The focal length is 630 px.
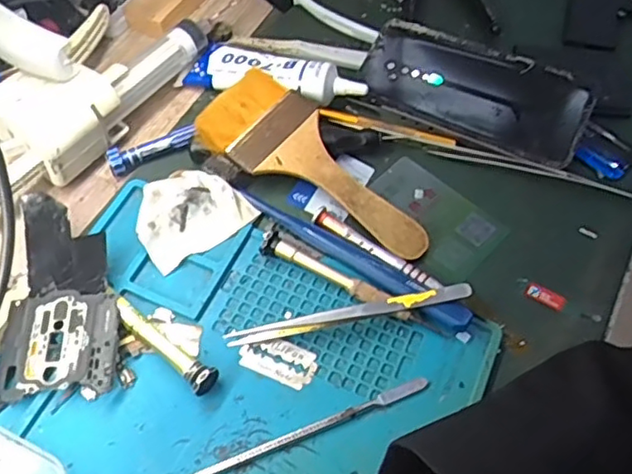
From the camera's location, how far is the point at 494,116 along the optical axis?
426mm

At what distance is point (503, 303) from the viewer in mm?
364

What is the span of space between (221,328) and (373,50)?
0.24 m

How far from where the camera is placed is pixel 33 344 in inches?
13.48

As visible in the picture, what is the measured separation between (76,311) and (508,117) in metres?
0.30

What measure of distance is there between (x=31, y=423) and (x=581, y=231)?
32.9cm

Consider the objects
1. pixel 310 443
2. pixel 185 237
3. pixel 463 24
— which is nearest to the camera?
pixel 310 443

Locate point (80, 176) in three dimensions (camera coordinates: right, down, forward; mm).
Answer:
(-154, -40, 415)

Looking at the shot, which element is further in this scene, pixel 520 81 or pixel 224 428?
pixel 520 81

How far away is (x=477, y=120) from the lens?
42.4cm

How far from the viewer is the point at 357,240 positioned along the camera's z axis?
379mm

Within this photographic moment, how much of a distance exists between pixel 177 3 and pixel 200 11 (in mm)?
30

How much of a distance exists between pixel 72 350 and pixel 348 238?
0.546 feet

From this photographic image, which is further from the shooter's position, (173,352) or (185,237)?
(185,237)

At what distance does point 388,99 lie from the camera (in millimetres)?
442

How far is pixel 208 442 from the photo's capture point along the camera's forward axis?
0.33 metres

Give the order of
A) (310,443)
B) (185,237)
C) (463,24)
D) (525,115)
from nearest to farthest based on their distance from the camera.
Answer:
1. (310,443)
2. (185,237)
3. (525,115)
4. (463,24)

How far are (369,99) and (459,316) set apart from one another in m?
0.17

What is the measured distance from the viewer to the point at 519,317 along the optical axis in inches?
14.15

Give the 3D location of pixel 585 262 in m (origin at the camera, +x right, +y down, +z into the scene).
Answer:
(0.159, 0.015, 0.374)

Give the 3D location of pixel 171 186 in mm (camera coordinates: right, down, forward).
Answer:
(-87, -30, 378)

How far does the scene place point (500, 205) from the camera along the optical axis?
15.56 inches
